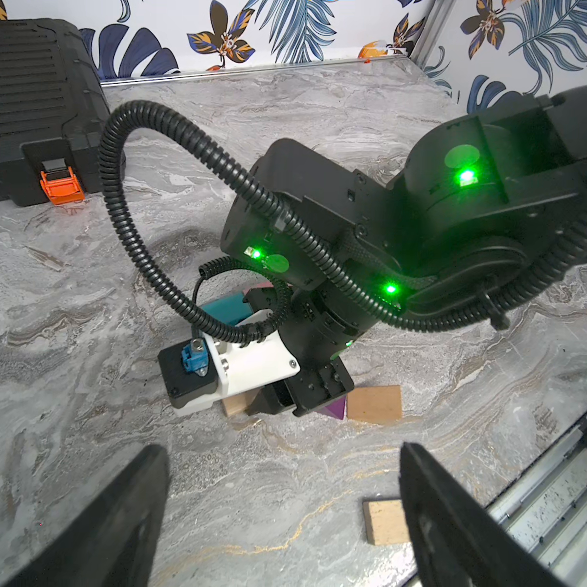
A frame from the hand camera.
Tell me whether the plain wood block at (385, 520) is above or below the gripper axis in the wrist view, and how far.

0.227 meters down

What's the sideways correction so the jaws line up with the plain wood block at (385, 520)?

0.090 meters right

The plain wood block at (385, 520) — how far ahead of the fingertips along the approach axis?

0.108 meters

